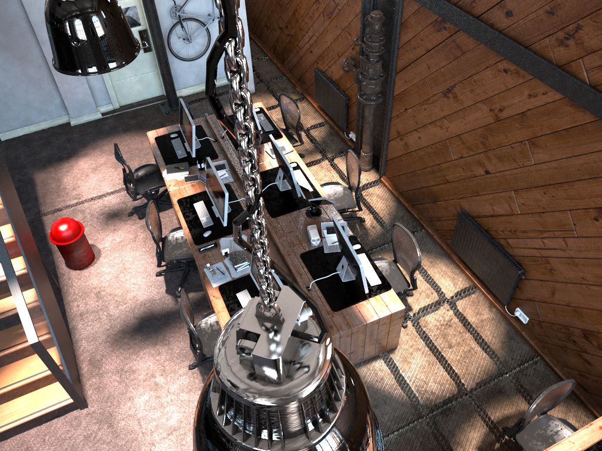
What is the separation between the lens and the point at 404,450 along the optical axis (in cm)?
495

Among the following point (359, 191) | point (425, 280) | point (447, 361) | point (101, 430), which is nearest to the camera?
point (101, 430)

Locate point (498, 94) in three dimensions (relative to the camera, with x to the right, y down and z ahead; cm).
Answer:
(185, -123, 489)

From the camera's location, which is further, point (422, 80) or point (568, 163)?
point (422, 80)

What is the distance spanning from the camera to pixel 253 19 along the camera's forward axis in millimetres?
10478

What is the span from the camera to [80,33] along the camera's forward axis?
2.44m

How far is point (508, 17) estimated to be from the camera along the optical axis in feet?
14.6

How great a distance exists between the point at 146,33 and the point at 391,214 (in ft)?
16.5

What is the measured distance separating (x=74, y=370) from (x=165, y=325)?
3.40 ft

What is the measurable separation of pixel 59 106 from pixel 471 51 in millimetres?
6785

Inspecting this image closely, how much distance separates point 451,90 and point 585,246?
6.80ft

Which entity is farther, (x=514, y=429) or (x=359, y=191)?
(x=359, y=191)

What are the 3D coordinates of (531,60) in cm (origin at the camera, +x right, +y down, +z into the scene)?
(191, -137, 433)

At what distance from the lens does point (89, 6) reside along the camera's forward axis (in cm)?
241

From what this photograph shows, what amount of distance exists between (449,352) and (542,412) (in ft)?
4.00

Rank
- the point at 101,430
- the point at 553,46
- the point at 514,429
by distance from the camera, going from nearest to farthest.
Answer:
the point at 553,46 < the point at 514,429 < the point at 101,430

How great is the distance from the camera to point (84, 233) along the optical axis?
707cm

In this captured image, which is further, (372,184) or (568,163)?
(372,184)

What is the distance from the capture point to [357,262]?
4.90m

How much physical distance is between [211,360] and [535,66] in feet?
13.8

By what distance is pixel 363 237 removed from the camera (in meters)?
6.85

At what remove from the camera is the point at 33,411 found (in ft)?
16.8

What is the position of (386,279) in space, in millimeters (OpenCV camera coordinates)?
(890, 560, 5426)
